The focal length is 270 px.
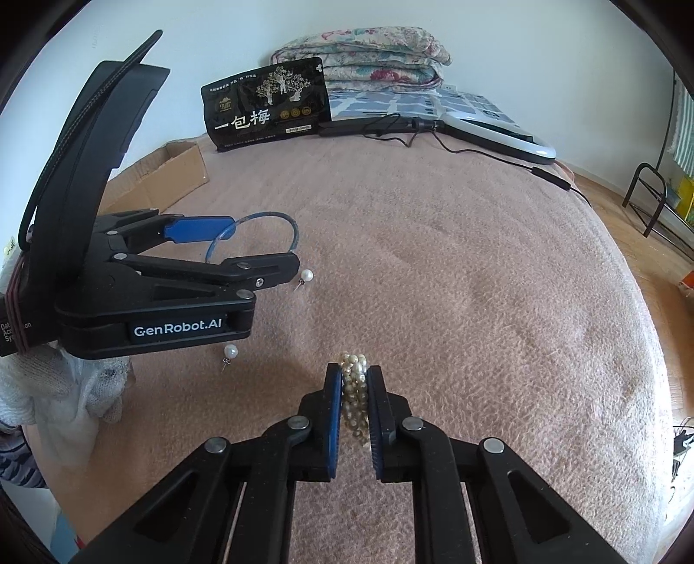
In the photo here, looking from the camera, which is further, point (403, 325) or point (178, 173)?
point (178, 173)

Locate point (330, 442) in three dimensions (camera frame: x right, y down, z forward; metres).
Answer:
(-0.005, 0.040, 0.068)

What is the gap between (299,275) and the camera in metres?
0.192

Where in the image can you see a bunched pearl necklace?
(355, 390)

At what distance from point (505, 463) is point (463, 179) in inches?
12.23

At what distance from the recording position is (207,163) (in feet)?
1.289

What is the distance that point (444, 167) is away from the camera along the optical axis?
301 millimetres

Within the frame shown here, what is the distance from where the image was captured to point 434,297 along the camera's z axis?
173 mm

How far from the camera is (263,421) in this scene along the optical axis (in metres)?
0.129

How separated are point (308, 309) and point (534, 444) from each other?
163 mm

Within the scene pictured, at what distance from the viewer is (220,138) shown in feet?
1.312

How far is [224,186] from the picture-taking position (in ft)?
1.008

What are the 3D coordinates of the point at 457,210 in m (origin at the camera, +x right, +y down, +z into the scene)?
(0.105, -0.089, 0.234)

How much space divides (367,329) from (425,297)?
4.6 centimetres

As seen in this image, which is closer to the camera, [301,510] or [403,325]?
[301,510]

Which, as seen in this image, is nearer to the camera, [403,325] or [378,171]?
[403,325]

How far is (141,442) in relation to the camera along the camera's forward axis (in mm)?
115

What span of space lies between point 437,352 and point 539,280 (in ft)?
0.376
